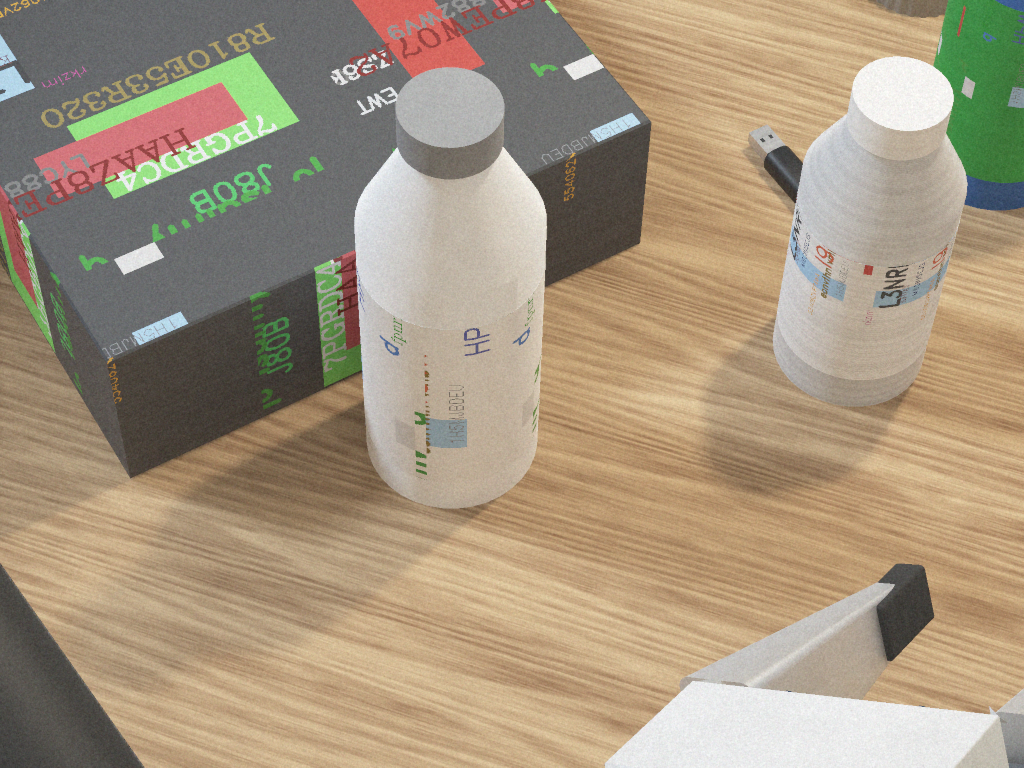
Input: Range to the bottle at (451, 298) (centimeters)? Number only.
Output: 67.6
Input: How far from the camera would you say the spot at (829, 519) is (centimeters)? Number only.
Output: 76.4
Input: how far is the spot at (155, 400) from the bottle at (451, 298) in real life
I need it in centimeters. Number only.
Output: 12.0
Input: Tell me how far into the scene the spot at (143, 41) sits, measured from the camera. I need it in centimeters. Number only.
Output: 79.6
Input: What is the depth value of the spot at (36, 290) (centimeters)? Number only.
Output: 77.6
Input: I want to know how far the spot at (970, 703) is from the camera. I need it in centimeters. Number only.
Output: 72.5
